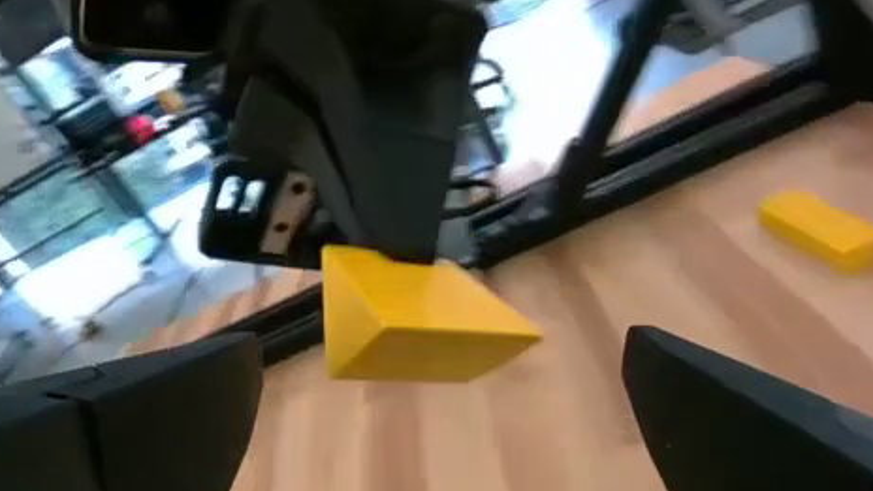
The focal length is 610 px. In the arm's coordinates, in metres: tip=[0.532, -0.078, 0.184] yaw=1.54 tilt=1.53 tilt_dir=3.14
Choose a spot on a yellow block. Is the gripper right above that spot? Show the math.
Yellow block: at (416, 320)
Spot straight below the gripper: (440, 356)
Offset right in the picture ≈ 0.000 m
Offset up in the picture ≈ -0.002 m
Picture right, in the arm's axes = (cos(yaw), sin(yaw)) = (cos(1.54), sin(1.54)) = (0.031, 1.000)
Picture up, in the arm's axes = (-sin(yaw), cos(yaw)) = (-1.000, 0.031)
Move = offset right · picture right + offset up · picture up = 0.000 · (0.031, 1.000) + (-0.002) · (-1.000, 0.031) = (0.002, 0.000) m
Goal = tip + move = (0.532, -0.078) + (0.002, 0.000) = (0.534, -0.078) m
Length of the move = √(0.002² + 0.000²) = 0.002 m
Lined up (within 0.02 m)? 0.002 < 0.02, so yes
